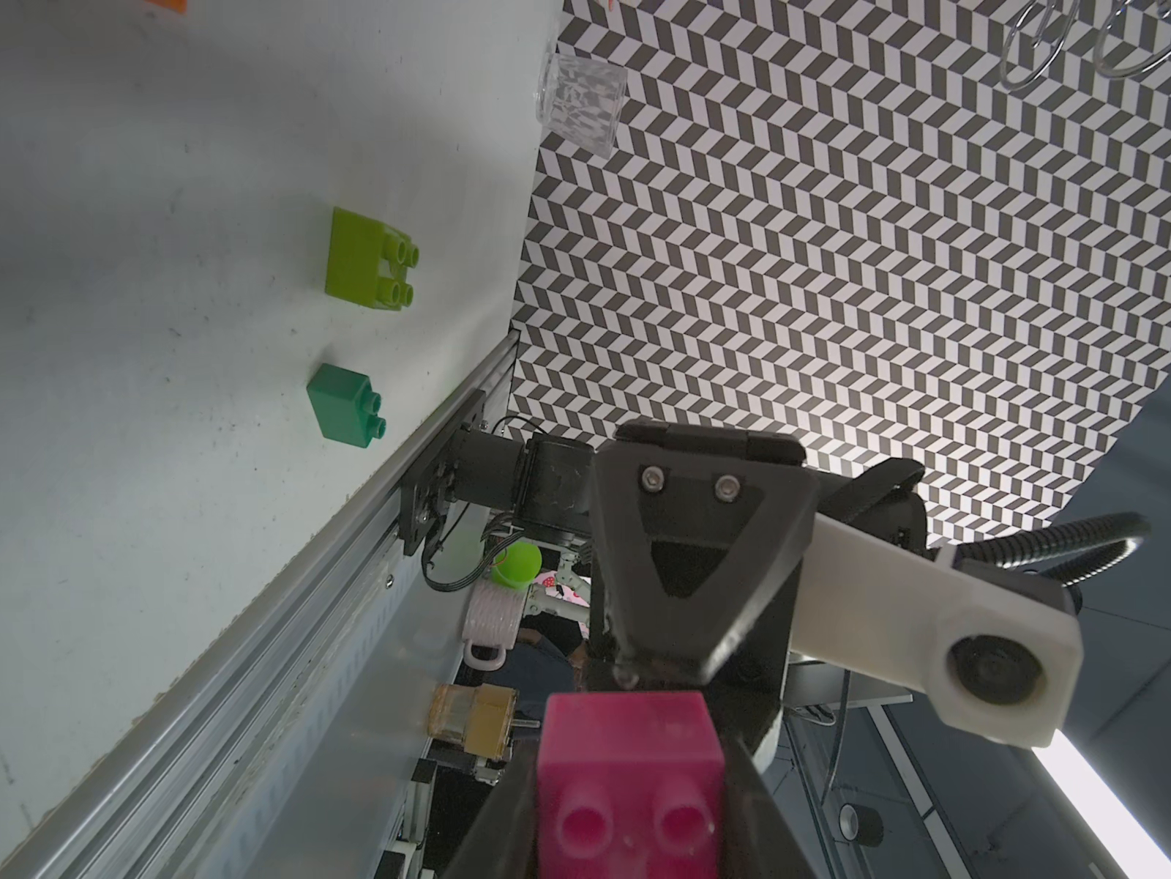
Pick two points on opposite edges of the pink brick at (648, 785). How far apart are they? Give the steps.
Physical span ≈ 2.8 cm
Edge pixels: (538, 785), (721, 785)
Apparent span = 721 - 538 = 183 px
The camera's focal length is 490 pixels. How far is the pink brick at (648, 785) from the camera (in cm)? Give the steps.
Distance from the camera = focal length · physical span / apparent span = 490 · 2.8 / 183 = 7.5 cm
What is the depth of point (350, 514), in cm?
27.7
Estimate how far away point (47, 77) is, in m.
0.091
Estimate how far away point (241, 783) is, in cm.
22.4
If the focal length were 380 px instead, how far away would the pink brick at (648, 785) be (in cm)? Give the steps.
Distance from the camera = focal length · physical span / apparent span = 380 · 2.8 / 183 = 5.8 cm
